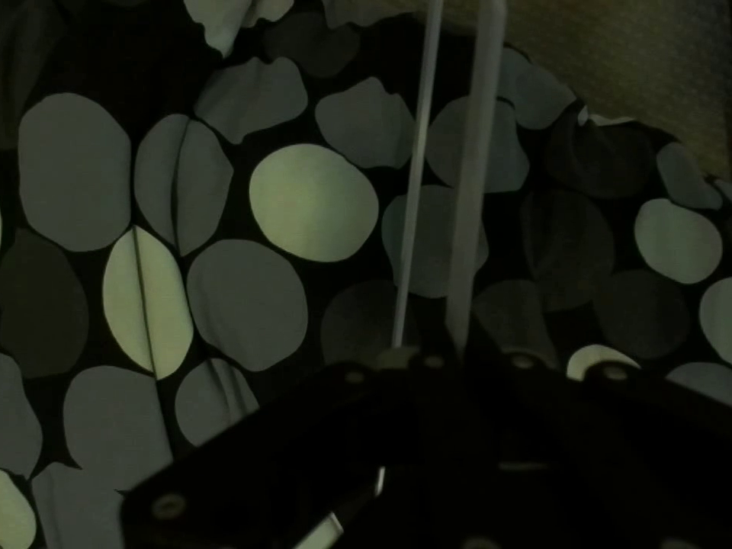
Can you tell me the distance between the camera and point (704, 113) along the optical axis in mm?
977

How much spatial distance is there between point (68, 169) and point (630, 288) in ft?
1.167

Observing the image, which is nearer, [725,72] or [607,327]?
[607,327]

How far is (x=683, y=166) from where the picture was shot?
1.238ft

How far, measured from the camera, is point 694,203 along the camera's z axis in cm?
36.5

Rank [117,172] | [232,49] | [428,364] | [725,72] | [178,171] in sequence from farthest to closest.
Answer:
[725,72], [232,49], [178,171], [117,172], [428,364]

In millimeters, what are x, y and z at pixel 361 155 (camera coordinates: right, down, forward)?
(-4, -83, 387)

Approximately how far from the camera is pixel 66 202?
1.131 ft

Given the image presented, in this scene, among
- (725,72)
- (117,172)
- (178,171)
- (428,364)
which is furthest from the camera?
(725,72)

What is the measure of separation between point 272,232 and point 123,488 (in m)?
0.207

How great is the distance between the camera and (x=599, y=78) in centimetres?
98.1

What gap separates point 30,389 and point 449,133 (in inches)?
13.40

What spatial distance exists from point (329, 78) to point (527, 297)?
220 mm

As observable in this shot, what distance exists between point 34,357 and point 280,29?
32.0 cm

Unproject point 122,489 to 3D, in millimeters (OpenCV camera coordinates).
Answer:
(-170, 150, 381)

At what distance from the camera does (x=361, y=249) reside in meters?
0.366

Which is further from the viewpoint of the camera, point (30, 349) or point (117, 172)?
point (30, 349)

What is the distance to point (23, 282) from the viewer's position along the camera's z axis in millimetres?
369

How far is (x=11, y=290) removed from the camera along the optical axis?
14.80 inches

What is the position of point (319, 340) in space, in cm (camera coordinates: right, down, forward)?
(-3.1, 4.3, 36.3)

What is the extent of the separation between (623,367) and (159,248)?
0.972 feet

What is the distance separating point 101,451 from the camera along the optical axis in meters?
0.374
